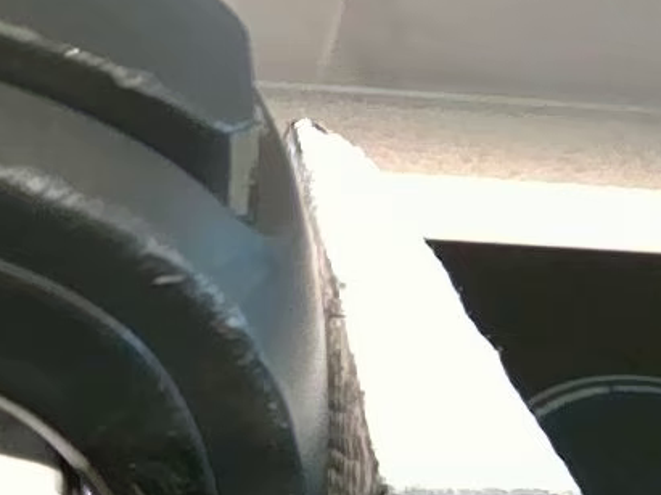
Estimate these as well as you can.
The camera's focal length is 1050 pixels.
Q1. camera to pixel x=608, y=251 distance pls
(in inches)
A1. 24.4 inches

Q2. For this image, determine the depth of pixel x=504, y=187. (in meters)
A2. 0.630 meters

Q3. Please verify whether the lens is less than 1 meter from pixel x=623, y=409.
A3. yes

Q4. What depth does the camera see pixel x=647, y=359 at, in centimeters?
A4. 57.5 centimeters

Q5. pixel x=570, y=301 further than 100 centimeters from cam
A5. no

